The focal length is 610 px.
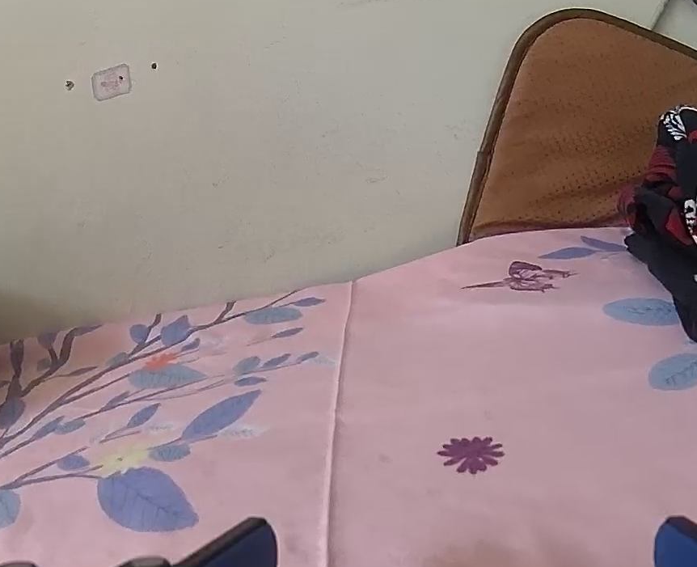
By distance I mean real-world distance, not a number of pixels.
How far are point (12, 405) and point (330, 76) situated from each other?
34.4 cm

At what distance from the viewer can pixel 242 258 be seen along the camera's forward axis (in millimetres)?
498

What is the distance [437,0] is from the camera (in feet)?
1.438

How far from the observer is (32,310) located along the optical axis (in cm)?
50.5

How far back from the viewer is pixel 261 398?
0.319 meters

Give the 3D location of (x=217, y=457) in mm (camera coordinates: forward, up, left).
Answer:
(268, -78, 63)

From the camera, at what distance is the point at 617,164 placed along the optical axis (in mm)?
459

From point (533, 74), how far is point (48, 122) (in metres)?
0.397

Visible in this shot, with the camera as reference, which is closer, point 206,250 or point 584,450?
point 584,450

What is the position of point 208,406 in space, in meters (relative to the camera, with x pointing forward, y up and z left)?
(0.323, -0.065, 0.079)

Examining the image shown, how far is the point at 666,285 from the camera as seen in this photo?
0.990 ft

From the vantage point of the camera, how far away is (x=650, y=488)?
0.609 ft

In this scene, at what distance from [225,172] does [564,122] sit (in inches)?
10.73

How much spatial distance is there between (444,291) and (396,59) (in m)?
0.191

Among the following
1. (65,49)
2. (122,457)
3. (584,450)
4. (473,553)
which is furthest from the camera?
(65,49)

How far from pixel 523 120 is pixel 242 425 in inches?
12.63

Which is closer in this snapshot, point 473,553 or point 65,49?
point 473,553

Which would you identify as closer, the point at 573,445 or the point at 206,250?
the point at 573,445

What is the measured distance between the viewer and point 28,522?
0.247 m

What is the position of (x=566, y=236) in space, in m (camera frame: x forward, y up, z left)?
(0.456, 0.040, -0.170)

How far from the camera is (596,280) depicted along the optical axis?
36.5 centimetres

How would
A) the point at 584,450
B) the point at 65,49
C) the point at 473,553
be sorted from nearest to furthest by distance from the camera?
1. the point at 473,553
2. the point at 584,450
3. the point at 65,49

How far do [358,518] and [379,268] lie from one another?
312mm
